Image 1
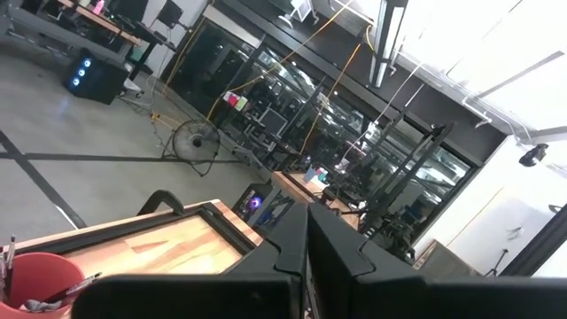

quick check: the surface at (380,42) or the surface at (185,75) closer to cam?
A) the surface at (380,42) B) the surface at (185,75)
A) the surface at (380,42)
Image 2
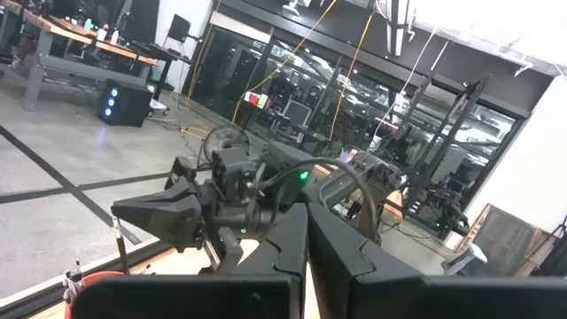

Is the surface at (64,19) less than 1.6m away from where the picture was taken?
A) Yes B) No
B) No
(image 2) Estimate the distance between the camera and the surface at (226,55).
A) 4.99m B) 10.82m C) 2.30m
A) 4.99m
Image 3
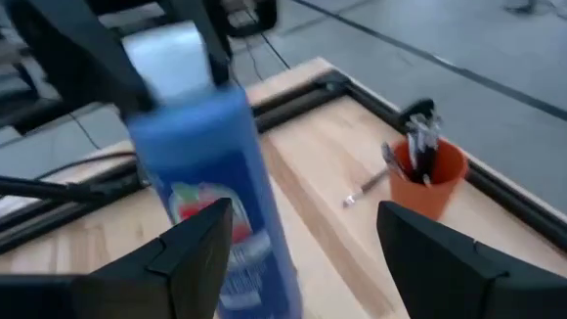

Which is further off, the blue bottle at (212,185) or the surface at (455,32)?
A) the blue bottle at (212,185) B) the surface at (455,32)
B) the surface at (455,32)
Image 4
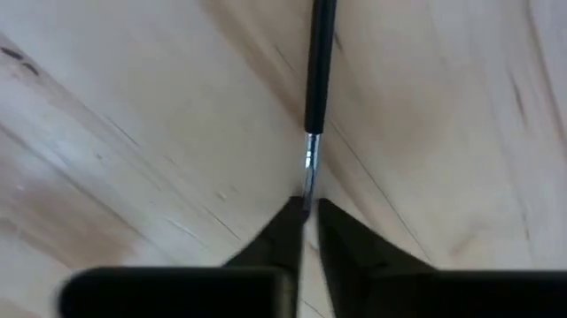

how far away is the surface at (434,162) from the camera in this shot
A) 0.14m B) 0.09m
B) 0.09m
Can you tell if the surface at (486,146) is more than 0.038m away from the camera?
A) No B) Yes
B) Yes
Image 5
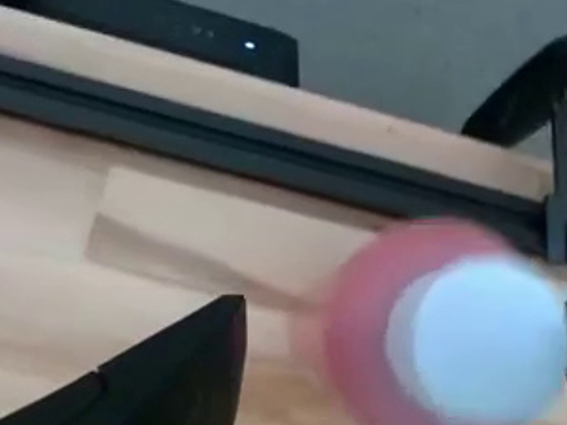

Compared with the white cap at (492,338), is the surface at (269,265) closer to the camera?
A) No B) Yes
A) No
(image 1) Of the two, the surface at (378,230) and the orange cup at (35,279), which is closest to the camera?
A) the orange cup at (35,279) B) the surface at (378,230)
A) the orange cup at (35,279)
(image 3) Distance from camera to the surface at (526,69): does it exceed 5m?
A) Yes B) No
B) No
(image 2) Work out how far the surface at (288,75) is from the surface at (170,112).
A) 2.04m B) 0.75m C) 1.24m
A) 2.04m
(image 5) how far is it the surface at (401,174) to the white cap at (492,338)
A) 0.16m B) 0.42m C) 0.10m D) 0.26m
A) 0.16m
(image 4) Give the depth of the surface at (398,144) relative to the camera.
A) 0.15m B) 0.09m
B) 0.09m
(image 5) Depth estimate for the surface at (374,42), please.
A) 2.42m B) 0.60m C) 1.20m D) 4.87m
C) 1.20m
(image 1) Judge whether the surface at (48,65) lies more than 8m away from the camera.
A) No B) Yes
A) No
